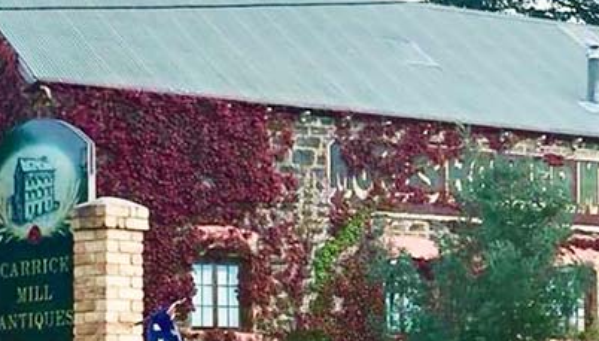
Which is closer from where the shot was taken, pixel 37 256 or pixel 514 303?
pixel 37 256

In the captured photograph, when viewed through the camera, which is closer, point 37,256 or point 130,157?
point 37,256

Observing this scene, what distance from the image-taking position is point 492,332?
2436cm

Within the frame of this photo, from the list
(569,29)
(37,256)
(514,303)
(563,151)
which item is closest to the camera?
(37,256)

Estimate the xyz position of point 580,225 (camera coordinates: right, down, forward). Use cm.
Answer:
(420, 82, 2944)

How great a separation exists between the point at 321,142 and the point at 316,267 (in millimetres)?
1720

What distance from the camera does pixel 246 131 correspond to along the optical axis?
2620 centimetres

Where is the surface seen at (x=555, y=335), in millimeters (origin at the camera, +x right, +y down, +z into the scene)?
(3153, 2041, 24278)

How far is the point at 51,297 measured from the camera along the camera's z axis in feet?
55.5

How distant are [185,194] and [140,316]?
8960 mm

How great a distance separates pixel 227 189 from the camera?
26.0 m

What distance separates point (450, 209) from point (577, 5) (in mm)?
21372

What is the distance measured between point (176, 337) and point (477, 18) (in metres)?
12.2

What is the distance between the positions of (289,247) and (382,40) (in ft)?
17.4

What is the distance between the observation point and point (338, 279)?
88.4ft

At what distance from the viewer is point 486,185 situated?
2525 cm

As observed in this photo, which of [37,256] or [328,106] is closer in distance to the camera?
[37,256]

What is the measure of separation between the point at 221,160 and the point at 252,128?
0.63 meters

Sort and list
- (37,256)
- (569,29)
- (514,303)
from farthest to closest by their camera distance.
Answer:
1. (569,29)
2. (514,303)
3. (37,256)

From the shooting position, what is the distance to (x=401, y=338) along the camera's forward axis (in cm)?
2579

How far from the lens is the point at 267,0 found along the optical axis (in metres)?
30.7

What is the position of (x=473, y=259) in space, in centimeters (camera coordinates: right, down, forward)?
(222, 114, 2519)

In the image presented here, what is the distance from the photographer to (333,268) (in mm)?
26917
